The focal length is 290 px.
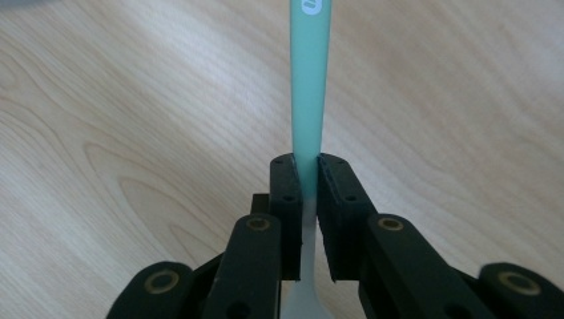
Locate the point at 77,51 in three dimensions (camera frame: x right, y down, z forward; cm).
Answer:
(-11.9, -6.3, 16.8)

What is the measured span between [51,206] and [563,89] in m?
0.313

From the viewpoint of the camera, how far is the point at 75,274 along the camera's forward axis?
161mm

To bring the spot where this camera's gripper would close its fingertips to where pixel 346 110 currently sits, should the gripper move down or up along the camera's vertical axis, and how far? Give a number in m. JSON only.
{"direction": "up", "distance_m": 0.035}

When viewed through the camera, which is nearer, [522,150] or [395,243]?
[395,243]

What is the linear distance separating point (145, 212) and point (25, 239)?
0.067 metres

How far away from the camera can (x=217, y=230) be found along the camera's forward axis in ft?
0.542

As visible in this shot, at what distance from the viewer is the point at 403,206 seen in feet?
0.554

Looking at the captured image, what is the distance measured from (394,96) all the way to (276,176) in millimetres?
118

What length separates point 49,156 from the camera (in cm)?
16.3

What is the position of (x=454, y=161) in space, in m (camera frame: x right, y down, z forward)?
(0.103, 0.001, 0.172)

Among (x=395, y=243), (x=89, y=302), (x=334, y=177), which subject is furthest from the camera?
(x=89, y=302)

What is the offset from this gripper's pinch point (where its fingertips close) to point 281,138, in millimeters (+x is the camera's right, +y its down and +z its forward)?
(-9, -18, 57)

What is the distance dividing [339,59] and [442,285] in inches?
5.85

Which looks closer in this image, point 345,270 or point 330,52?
point 345,270

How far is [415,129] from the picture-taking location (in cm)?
17.3

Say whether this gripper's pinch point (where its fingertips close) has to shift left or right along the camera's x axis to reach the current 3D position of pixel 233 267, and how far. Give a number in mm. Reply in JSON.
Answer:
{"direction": "left", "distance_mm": 18}

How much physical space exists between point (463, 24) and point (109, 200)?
0.238 meters

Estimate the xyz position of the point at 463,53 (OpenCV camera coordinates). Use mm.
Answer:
(113, -65, 178)

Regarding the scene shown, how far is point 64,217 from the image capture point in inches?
6.38

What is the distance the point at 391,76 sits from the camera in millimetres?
175

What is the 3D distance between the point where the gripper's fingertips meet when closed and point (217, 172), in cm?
7.1

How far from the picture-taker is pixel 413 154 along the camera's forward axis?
0.563ft

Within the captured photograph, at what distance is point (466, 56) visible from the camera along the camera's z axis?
0.178 meters

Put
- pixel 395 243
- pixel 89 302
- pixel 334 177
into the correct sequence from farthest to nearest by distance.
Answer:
pixel 89 302, pixel 334 177, pixel 395 243

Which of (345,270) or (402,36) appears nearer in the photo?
(345,270)
